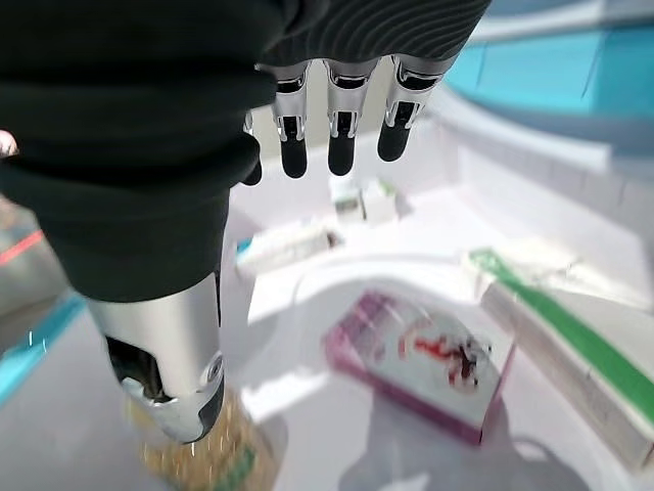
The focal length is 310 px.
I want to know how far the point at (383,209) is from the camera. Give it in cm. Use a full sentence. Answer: The point at (383,209) has a depth from the camera of 43.5 cm.
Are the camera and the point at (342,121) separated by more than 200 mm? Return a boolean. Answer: false
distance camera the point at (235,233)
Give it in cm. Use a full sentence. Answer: The estimated depth of the point at (235,233) from the camera is 48.6 cm.
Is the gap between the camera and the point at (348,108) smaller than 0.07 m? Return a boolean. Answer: false
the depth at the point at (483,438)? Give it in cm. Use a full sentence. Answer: The point at (483,438) lies at roughly 17.8 cm from the camera.
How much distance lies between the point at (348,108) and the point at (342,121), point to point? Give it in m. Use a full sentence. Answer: Measured point to point, the point at (348,108) and the point at (342,121) are 0.006 m apart.
